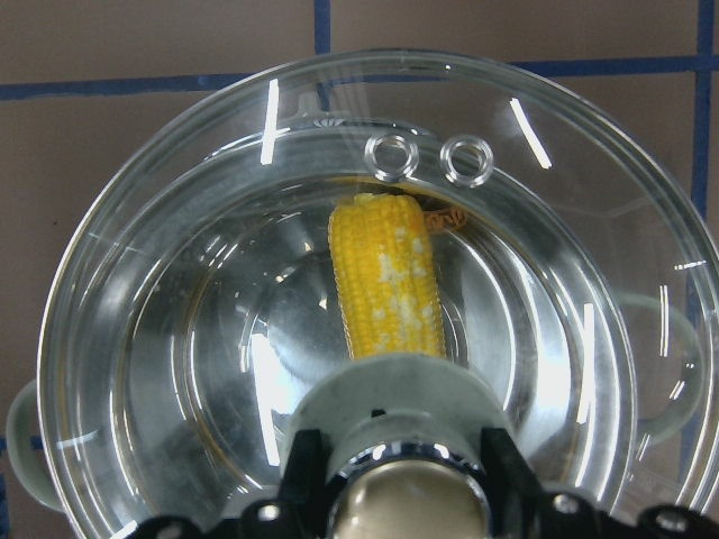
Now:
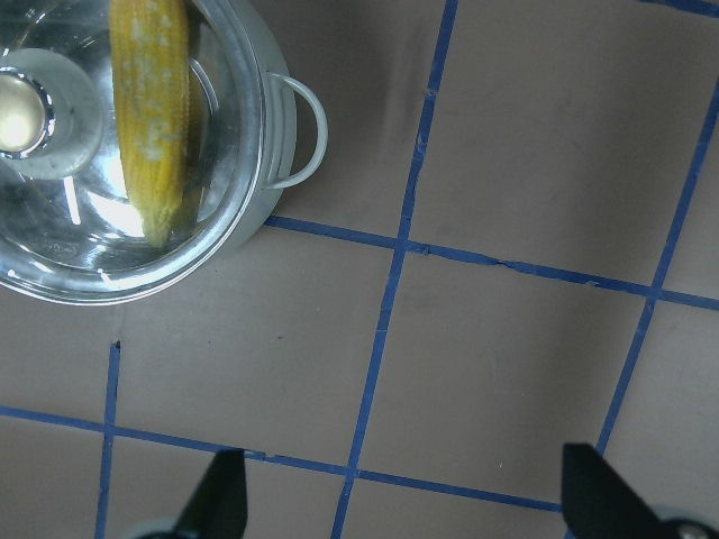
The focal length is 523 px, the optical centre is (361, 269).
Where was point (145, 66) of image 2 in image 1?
[402, 310]
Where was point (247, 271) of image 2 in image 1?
hidden
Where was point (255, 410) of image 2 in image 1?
out of view
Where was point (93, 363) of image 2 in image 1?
out of view
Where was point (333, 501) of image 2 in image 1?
out of view
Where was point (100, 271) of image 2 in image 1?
out of view
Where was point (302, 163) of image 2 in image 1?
hidden
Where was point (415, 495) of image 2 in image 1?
out of view
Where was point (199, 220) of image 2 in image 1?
hidden
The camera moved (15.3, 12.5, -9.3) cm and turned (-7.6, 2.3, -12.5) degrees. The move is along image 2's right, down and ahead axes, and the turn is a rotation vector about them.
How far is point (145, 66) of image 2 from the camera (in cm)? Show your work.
Match in image 1: (402, 310)
Lens distortion: small
With the camera's turn undone = (402, 310) rotated by (7.6, -2.3, 12.5) degrees = (379, 247)
Disparity in x = 379 - 145 = 234 px
Pixels from centre = 379 - 361 = 18 px
Depth = (focal length * move right - pixels from centre * move ahead) / disparity = (523 * 15.3 - 18 * (-9.3)) / 234 = (8001.9 - (-167.4)) / 234 = 8169.3 / 234 = 34.9 cm
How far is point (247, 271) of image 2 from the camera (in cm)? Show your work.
Match in image 1: hidden, so can't triangulate
Estimated depth: about 47.7 cm
